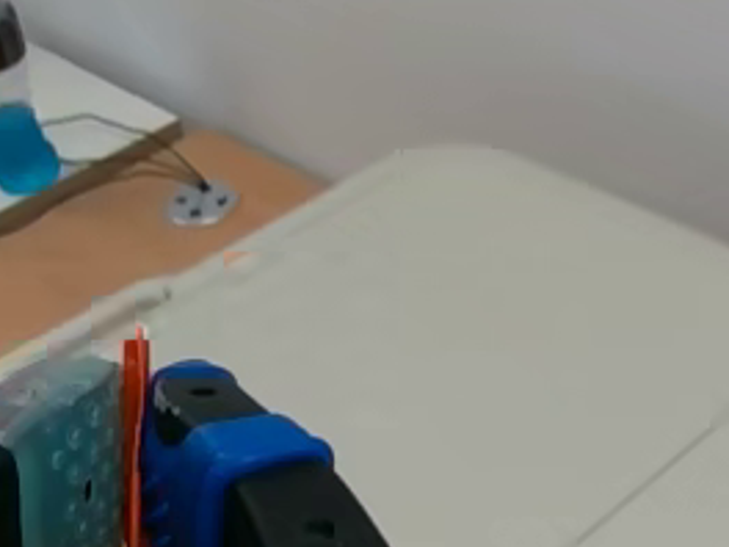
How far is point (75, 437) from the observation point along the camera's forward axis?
0.111 m

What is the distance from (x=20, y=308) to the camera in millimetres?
961

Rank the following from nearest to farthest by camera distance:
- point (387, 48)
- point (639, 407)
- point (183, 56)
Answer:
1. point (639, 407)
2. point (387, 48)
3. point (183, 56)

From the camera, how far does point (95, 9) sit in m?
1.248

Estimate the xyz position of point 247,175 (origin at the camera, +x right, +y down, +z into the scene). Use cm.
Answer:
(-12.0, -9.8, 110.6)

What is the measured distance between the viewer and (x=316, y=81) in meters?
1.018

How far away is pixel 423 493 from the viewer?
468 millimetres

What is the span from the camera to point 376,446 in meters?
0.493

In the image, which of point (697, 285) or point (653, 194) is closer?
point (697, 285)

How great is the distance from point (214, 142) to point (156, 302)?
597mm

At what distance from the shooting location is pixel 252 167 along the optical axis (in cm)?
111.9

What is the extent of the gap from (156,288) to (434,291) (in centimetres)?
15.6

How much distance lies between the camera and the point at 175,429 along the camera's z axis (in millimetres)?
111

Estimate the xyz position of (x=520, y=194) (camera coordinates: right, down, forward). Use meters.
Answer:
(0.088, -0.044, 0.644)

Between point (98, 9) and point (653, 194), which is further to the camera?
point (98, 9)

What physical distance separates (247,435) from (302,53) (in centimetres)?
93.2

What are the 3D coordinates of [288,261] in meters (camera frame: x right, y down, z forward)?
(-0.043, -0.006, 0.608)

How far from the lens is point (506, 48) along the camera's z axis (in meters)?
0.826

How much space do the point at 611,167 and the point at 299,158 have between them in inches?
14.88

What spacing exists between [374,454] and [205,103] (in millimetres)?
754

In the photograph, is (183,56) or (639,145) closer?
(639,145)

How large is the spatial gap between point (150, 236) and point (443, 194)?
0.460 m

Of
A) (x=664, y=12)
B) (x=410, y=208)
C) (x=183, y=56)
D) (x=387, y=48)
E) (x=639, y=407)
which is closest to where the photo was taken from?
(x=639, y=407)
